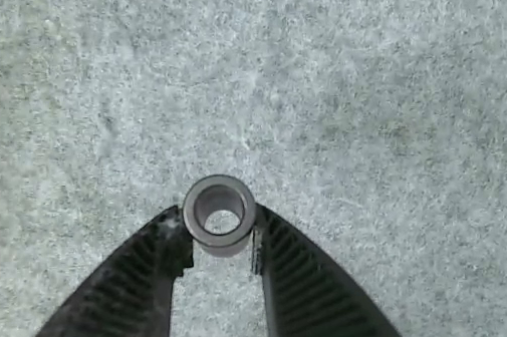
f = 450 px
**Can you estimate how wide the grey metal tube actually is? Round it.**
roughly 2 cm

